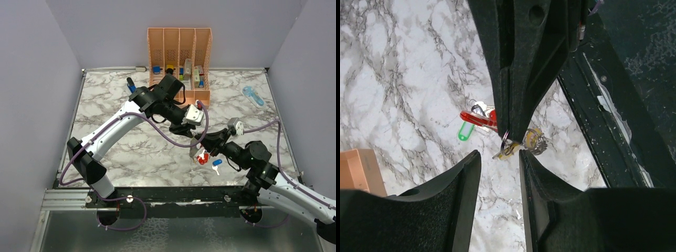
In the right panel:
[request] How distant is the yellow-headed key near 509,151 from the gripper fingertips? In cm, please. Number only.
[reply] 0.9
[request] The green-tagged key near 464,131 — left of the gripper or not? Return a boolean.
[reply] True
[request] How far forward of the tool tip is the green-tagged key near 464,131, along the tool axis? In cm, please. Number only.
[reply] 18.3
